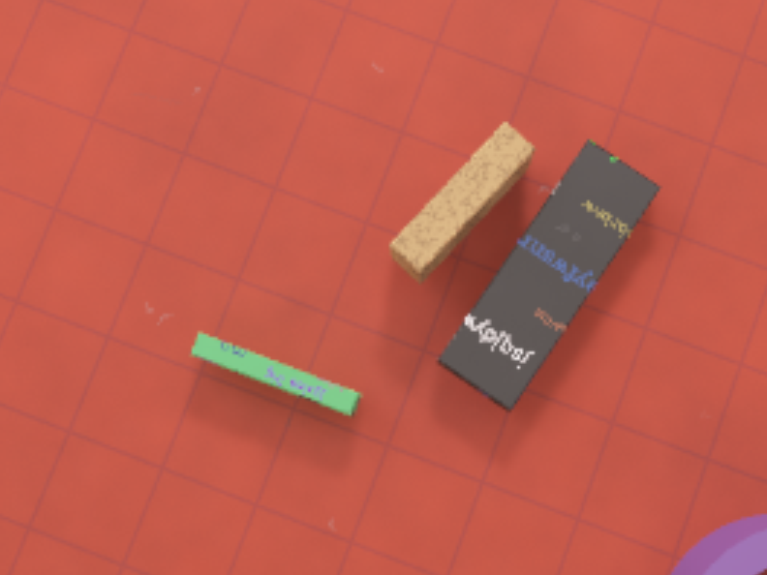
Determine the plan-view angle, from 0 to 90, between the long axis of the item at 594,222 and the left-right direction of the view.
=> 55 deg
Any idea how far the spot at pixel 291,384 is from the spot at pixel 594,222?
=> 12.9cm
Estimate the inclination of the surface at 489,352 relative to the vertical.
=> 90 deg
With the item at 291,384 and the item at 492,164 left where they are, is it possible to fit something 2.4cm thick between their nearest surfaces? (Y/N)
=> Y
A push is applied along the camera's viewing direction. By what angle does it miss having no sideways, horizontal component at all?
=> 6 deg
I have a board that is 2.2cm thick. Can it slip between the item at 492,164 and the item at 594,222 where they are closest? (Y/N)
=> N
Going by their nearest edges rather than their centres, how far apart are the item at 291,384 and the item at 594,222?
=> 3.1cm
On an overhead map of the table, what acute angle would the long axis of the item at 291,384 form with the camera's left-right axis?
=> 21 deg
